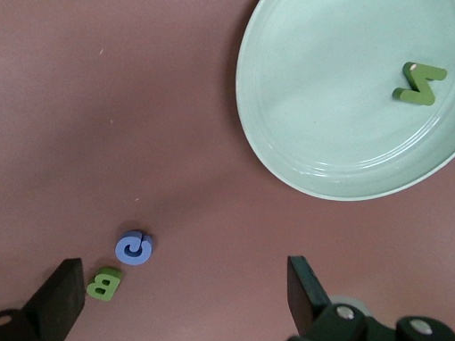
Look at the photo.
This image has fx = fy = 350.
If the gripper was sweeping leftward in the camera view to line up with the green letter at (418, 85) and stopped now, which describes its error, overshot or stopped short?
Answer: overshot
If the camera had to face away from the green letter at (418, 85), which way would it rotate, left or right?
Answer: left
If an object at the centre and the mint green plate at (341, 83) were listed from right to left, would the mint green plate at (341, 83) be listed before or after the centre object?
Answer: before
